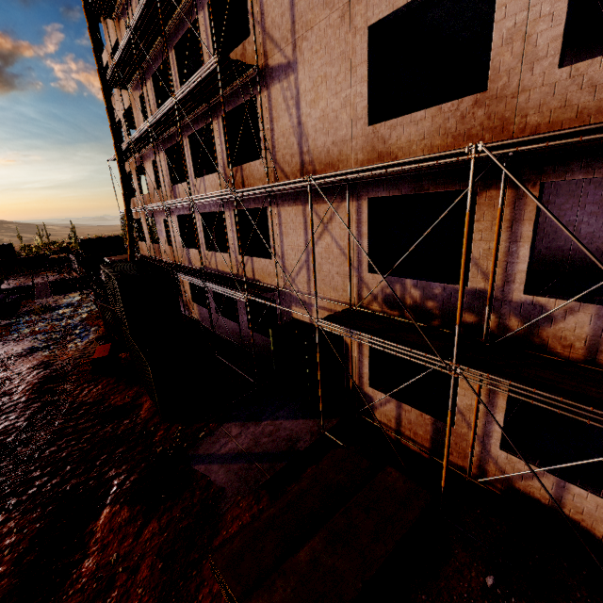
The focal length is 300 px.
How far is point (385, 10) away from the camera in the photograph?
277 inches

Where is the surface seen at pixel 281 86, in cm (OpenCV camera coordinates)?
(-68, -725, 1016)

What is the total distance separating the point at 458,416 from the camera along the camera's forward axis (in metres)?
8.12

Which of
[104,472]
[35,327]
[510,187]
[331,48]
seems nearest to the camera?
[510,187]

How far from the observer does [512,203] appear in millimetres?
6086

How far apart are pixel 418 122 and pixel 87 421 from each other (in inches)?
610

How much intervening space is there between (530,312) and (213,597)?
8864 millimetres

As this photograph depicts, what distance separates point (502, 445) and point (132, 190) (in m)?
33.6

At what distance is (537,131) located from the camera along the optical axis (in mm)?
5531

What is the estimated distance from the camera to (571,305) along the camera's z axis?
5.76 m

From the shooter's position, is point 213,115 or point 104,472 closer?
point 104,472

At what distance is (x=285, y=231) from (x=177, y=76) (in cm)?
1117

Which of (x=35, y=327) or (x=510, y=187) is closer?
(x=510, y=187)

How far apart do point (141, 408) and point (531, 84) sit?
1551 centimetres

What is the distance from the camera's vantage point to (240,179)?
13398mm

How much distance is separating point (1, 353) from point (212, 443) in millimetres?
18232

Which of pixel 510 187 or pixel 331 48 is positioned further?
pixel 331 48

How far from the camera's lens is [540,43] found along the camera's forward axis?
5230 mm

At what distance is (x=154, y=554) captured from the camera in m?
7.12

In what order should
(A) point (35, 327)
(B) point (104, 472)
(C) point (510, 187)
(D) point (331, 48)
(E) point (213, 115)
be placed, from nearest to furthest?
(C) point (510, 187), (D) point (331, 48), (B) point (104, 472), (E) point (213, 115), (A) point (35, 327)

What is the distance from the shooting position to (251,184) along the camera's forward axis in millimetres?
12875

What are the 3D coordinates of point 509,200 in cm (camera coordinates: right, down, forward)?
(421, -205, 611)

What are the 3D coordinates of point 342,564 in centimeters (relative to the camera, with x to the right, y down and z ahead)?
(76, 489, 560)
